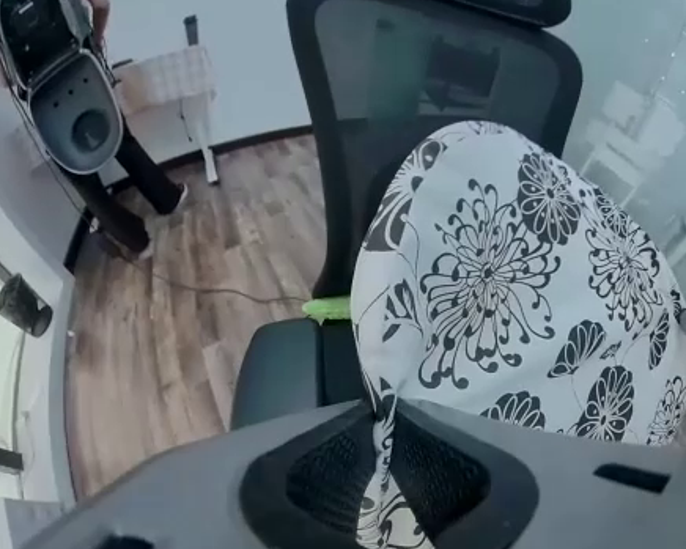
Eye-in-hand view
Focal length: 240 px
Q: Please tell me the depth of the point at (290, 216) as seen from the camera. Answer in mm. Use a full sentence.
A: From the viewpoint of this photo, the point at (290, 216) is 1355 mm away.
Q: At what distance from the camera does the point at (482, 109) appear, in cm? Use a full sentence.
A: The range from the camera to the point at (482, 109) is 29.3 cm.
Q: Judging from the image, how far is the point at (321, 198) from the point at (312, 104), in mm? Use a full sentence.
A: The real-world distance between the point at (321, 198) and the point at (312, 104) is approximately 1195 mm.
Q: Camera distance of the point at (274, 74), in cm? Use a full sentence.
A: The point at (274, 74) lies at roughly 156.2 cm from the camera.
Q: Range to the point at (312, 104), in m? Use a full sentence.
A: In camera coordinates, the point at (312, 104) has a depth of 0.286 m.
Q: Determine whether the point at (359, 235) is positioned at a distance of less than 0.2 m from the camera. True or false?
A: false
